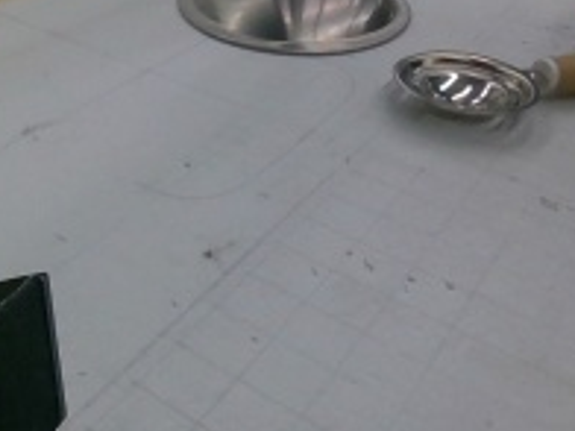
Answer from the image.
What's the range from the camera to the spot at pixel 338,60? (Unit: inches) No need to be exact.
roughly 14 inches
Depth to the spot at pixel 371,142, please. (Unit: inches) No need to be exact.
roughly 12 inches
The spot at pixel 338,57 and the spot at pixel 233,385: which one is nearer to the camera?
the spot at pixel 233,385
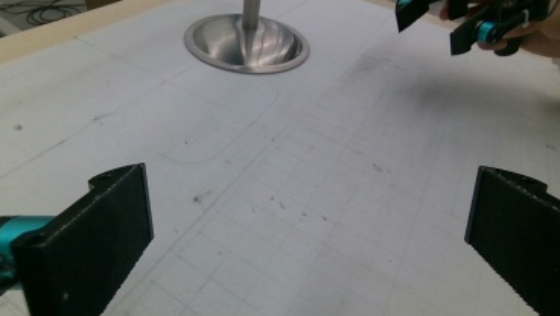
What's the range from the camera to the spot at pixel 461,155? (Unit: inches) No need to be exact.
roughly 12 inches
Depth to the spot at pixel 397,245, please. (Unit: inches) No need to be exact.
roughly 9 inches
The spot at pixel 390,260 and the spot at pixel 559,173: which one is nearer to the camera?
the spot at pixel 390,260
